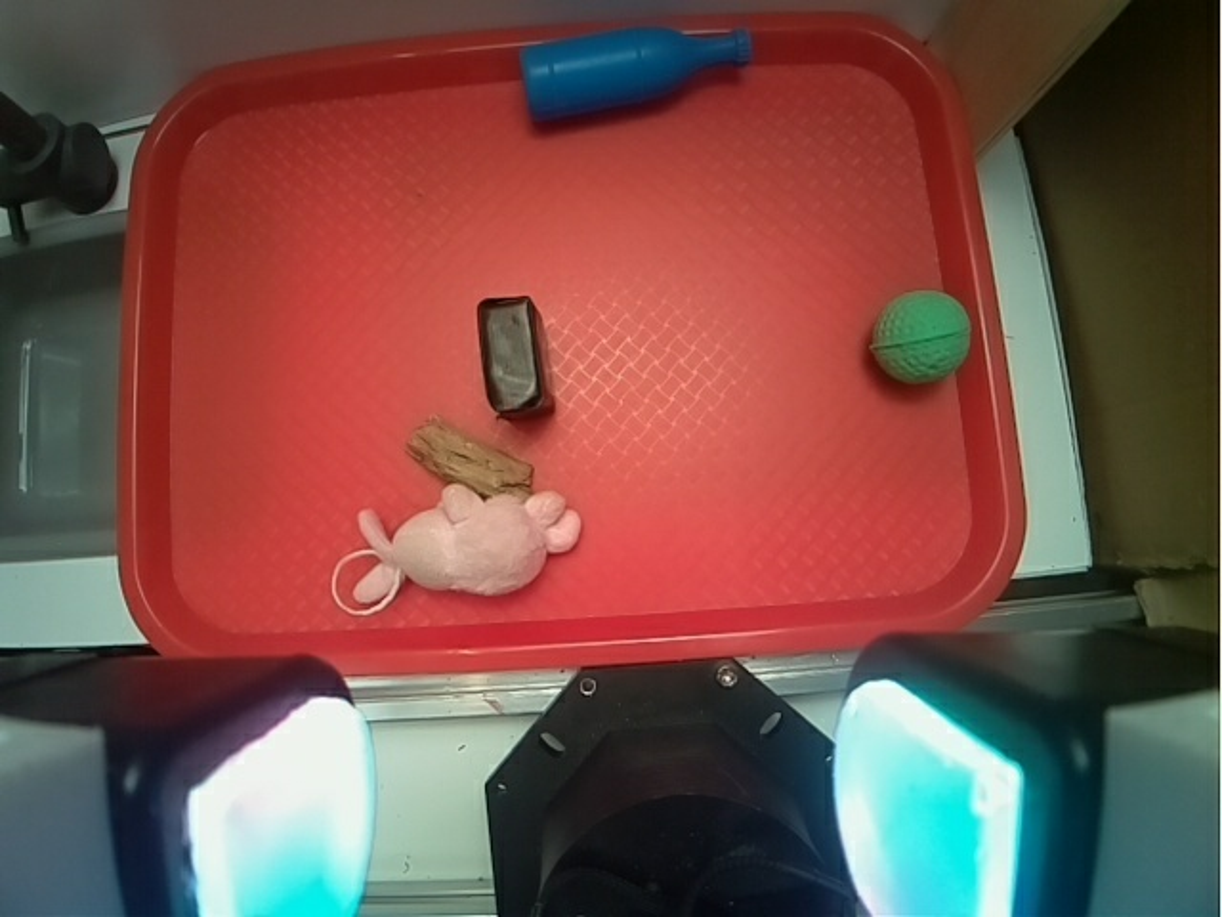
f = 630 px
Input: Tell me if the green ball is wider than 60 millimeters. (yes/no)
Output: no
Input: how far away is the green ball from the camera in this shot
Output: 271 millimeters
